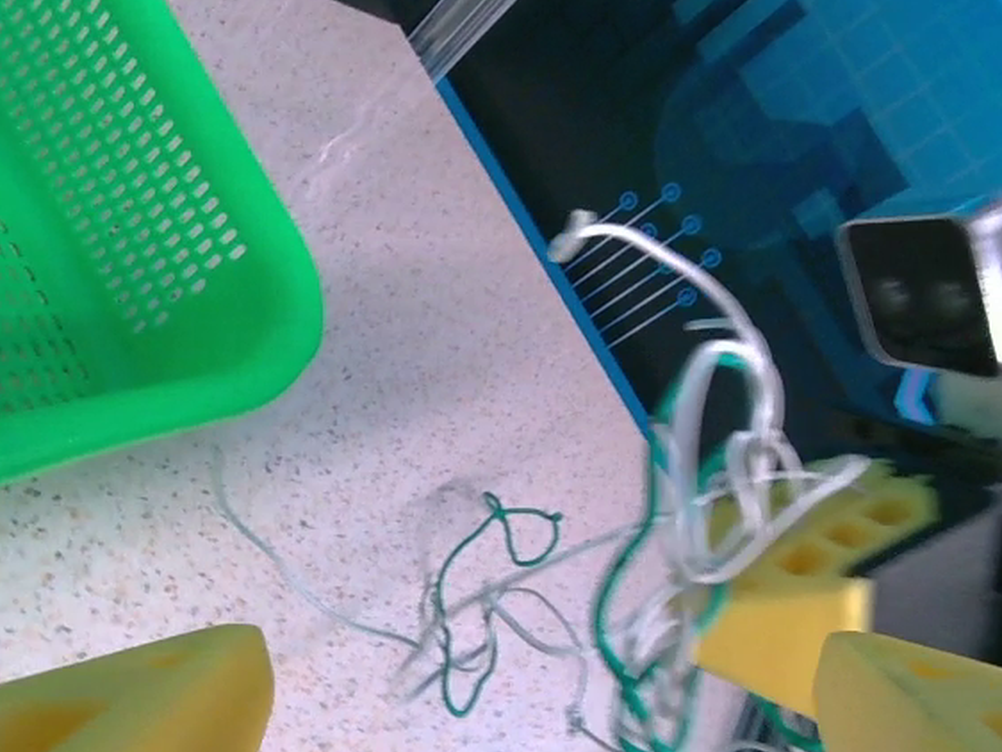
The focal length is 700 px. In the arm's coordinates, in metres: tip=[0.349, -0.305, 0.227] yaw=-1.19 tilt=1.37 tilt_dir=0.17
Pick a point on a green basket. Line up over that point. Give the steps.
Green basket: pixel (143, 300)
Where the gripper would land: below the image
Error right in the image: about -0.061 m
Error up in the image: about 0.192 m
Image right, in the arm's axes = (cos(yaw), sin(yaw)) = (cos(-1.19), sin(-1.19)) = (0.372, -0.928)
Image up, in the arm's axes = (-sin(yaw), cos(yaw)) = (0.928, 0.372)
Move = error right * image right + error up * image up = -0.061 * (0.372, -0.928) + 0.192 * (0.928, 0.372) = (0.155, 0.128) m
New position = tip + move = (0.349, -0.305) + (0.155, 0.128) = (0.504, -0.177) m
Length of the move = sqrt(0.155^2 + 0.128^2) = 0.201 m
Lined up before moving (within 0.02 m)? 0.201 >= 0.02, so no
